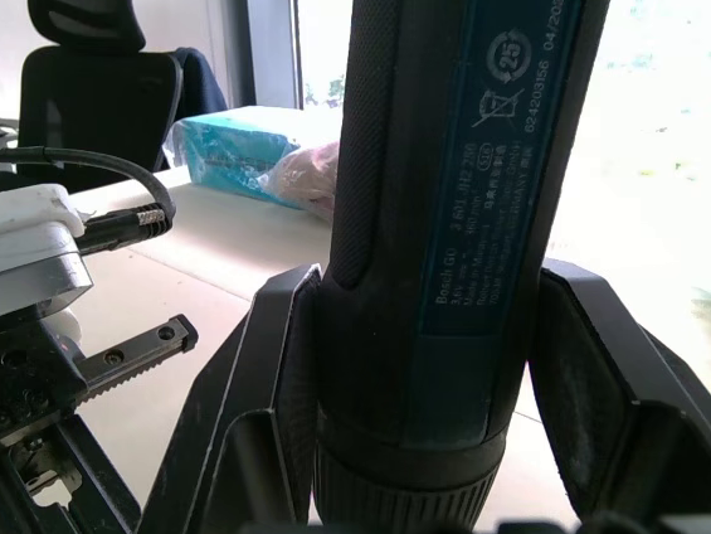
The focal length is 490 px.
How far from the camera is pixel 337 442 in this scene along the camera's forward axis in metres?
0.085

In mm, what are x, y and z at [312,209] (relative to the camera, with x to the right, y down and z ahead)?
(-49, -65, 559)

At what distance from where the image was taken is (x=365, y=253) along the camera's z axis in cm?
7.1

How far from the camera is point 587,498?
2.60 inches

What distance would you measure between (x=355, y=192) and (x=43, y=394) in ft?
0.398

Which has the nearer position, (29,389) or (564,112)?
(564,112)

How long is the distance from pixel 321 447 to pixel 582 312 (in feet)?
0.163

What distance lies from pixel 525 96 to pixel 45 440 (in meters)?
0.158

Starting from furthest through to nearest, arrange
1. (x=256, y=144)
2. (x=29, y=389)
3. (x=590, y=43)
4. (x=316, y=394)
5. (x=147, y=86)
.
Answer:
(x=147, y=86) → (x=256, y=144) → (x=29, y=389) → (x=316, y=394) → (x=590, y=43)

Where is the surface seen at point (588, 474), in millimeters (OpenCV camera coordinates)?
(31, 27, 65)

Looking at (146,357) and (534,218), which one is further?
(146,357)

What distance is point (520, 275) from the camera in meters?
0.070

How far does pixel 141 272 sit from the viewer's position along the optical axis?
44.9 cm

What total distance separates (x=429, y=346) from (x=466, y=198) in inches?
0.89

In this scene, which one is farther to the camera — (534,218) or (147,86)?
(147,86)

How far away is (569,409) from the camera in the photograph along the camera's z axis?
0.069 metres

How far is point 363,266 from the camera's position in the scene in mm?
72

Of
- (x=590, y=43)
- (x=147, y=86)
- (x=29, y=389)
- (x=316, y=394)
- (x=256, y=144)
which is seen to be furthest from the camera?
(x=147, y=86)

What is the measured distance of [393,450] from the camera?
80 millimetres

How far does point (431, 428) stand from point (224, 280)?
0.382m

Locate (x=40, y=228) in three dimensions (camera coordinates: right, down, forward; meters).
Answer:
(-0.073, -0.009, 0.113)

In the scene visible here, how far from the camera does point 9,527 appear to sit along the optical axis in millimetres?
125
